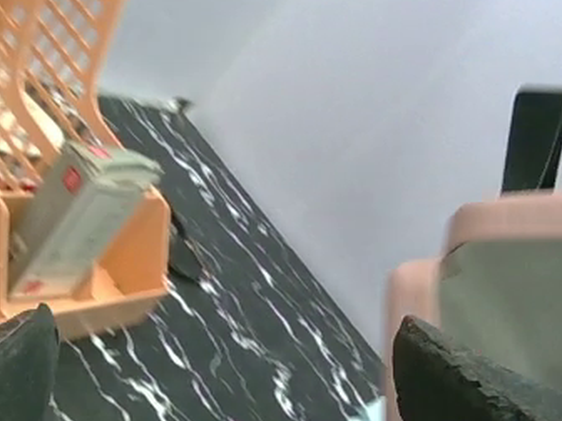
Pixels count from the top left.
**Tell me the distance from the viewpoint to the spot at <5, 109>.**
approximately 501 millimetres

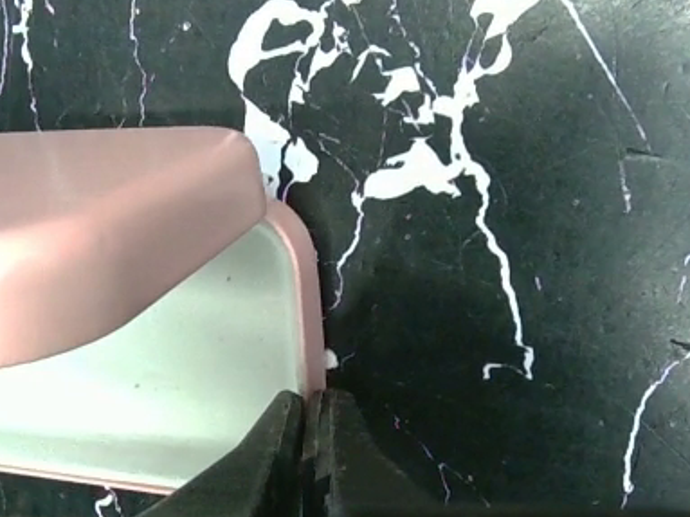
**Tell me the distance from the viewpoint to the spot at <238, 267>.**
approximately 153 millimetres

